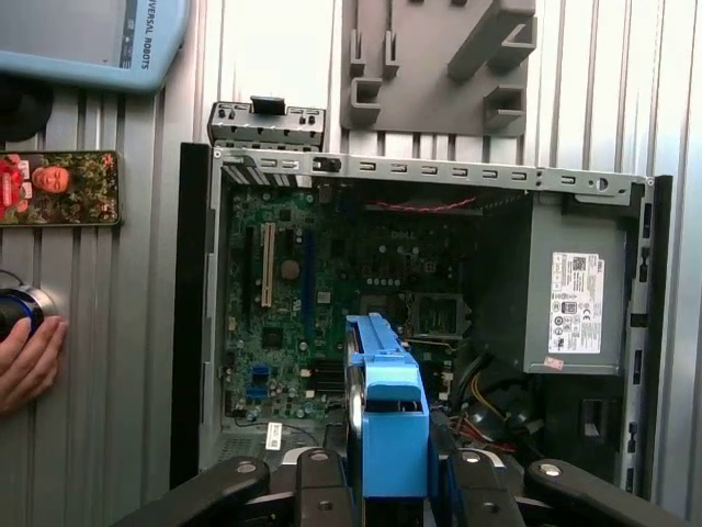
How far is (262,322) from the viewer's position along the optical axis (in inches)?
18.02

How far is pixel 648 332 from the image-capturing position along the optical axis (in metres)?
0.328

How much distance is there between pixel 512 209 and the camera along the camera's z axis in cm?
36.3

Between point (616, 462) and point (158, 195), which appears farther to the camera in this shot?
point (158, 195)

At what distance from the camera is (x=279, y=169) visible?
29.9 cm

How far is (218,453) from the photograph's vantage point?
0.418 m

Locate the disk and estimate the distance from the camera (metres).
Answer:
(389, 423), 0.137 metres

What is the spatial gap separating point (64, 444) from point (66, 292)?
0.534 feet

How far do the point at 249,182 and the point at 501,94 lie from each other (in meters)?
0.276

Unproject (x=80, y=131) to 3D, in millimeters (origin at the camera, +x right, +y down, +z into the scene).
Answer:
(-287, -146, 455)

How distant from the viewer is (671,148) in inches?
19.70

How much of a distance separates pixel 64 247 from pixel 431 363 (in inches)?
16.19

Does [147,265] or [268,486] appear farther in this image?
[147,265]

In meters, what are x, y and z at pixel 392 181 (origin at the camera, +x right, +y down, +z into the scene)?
(0.029, -0.062, 0.309)

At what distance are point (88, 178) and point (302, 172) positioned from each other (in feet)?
0.916

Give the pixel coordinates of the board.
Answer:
[296,286]

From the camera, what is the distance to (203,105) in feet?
1.508

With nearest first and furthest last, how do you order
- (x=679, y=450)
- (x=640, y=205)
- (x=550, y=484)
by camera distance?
(x=550, y=484) < (x=640, y=205) < (x=679, y=450)

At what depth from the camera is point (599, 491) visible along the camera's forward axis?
0.096 meters
